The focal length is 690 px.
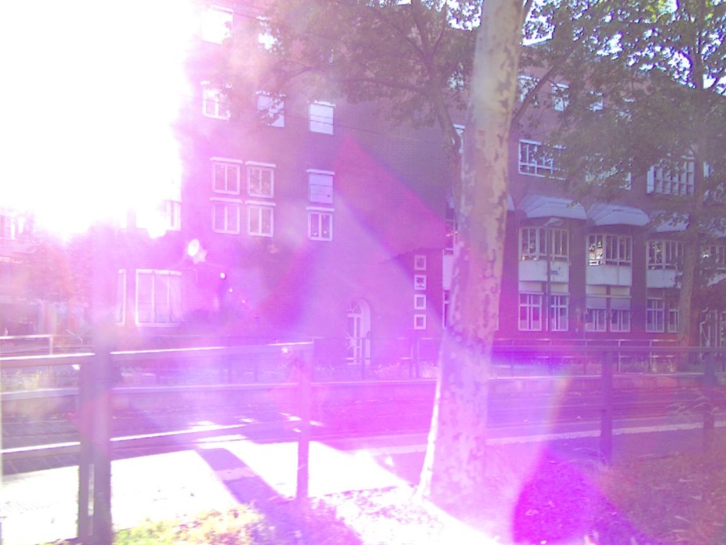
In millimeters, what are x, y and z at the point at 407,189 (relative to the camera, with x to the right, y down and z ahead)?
(2136, -4016, 35975)

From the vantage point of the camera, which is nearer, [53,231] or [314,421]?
[314,421]

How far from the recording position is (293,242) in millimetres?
33291

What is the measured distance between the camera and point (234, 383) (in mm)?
13345

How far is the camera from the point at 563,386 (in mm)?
18004

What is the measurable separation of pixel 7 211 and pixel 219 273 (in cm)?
3051

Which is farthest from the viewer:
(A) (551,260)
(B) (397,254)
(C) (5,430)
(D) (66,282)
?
(D) (66,282)

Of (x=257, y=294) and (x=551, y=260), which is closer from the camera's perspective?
(x=257, y=294)

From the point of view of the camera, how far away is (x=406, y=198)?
3591 centimetres

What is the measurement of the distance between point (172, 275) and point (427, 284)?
14179 mm

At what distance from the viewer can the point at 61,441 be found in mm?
8062

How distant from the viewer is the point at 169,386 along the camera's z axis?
12.6 m

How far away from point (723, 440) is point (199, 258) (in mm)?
26151

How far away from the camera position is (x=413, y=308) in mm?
37043

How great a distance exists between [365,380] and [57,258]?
122 ft

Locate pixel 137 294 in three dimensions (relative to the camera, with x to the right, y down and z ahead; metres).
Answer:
(-9.82, 0.87, 28.89)

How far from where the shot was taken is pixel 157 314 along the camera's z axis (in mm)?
28932

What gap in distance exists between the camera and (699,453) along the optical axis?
6.77 metres

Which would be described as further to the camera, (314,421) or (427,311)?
(427,311)

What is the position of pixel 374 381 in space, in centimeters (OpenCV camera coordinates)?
(23, 232, 1528)

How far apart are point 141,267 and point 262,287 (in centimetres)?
586

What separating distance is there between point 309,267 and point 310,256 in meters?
0.52

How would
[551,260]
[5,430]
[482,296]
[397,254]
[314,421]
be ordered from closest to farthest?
1. [482,296]
2. [5,430]
3. [314,421]
4. [397,254]
5. [551,260]
